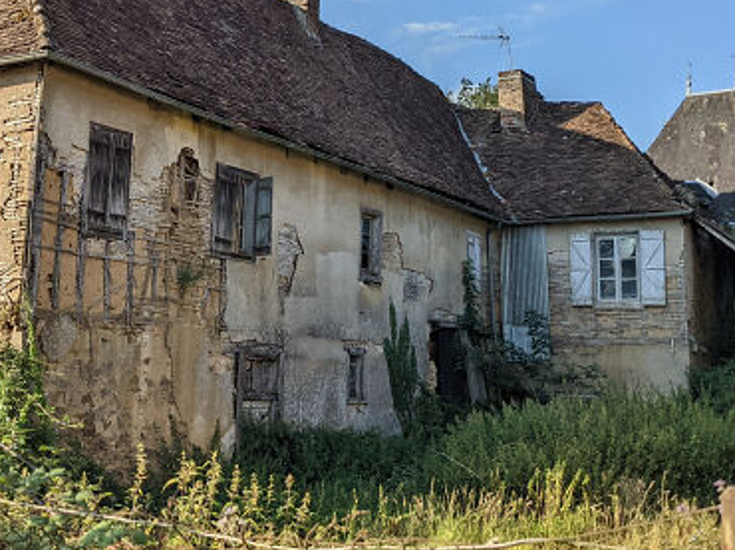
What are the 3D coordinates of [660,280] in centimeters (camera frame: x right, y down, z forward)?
(580, 9, 2071)

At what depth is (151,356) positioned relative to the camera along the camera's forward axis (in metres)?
12.9

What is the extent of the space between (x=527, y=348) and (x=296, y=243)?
7737mm

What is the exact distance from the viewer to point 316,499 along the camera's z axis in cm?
1271

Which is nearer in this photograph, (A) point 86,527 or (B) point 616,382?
(A) point 86,527

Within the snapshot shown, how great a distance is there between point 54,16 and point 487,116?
1458 cm

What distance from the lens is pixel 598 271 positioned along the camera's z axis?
21.4 meters

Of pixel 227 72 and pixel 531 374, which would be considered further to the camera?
pixel 531 374

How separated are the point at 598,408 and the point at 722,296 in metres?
9.46

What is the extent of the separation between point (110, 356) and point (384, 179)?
678 centimetres

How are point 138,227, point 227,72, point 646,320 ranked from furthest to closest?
1. point 646,320
2. point 227,72
3. point 138,227

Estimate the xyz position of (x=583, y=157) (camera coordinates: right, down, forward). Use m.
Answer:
(4.79, -2.62, 22.88)

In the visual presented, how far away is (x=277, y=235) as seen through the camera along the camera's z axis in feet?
49.8

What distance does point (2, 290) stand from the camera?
37.3 ft

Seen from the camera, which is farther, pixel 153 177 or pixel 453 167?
pixel 453 167

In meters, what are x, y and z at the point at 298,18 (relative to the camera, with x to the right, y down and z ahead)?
(-1.38, -5.19, 20.34)

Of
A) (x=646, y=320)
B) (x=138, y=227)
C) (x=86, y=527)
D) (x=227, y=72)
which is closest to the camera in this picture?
(x=86, y=527)

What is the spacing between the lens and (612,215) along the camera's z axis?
21.1m

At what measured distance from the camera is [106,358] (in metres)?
12.3

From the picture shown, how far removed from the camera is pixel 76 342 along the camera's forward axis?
11.9 metres

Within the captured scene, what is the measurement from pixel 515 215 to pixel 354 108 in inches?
186

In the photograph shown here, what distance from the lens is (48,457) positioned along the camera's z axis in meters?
10.7

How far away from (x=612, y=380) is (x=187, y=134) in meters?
11.1
